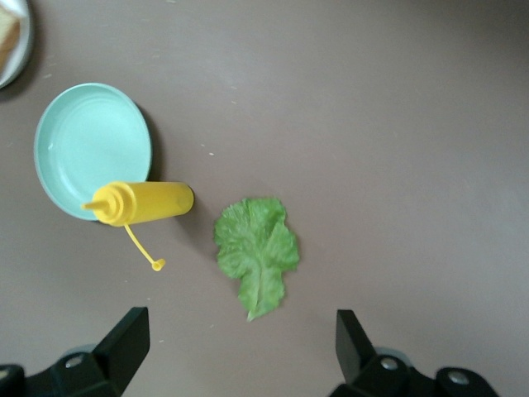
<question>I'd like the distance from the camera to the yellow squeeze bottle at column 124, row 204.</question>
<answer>Around 0.318 m</answer>
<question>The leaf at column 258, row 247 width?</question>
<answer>Around 0.104 m</answer>
